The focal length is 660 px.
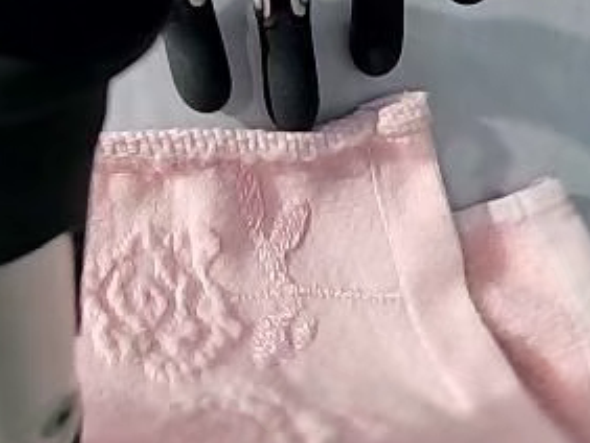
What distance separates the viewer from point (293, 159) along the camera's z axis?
0.19 meters

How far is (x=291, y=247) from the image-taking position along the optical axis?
0.20m

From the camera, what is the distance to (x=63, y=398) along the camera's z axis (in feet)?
0.32

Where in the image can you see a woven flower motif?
(187,281)

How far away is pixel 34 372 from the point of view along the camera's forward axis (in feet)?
0.30

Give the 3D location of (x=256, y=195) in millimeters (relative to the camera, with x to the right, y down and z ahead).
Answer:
(-11, -8, 194)

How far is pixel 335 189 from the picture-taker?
0.655 feet

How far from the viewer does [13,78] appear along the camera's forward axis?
63mm

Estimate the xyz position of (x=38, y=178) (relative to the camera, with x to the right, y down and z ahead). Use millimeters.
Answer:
(-32, -6, 84)

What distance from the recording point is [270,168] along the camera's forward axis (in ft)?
0.63

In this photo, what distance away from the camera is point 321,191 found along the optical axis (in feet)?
0.65
